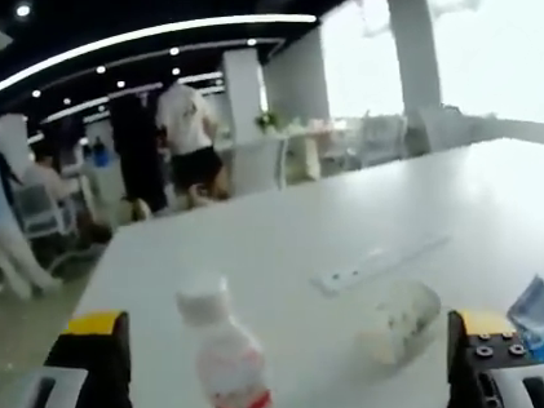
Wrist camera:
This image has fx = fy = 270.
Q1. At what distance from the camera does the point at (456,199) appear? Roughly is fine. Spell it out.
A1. two feet

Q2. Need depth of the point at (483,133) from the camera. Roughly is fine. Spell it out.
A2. six feet

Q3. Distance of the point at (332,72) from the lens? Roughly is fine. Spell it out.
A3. thirteen feet

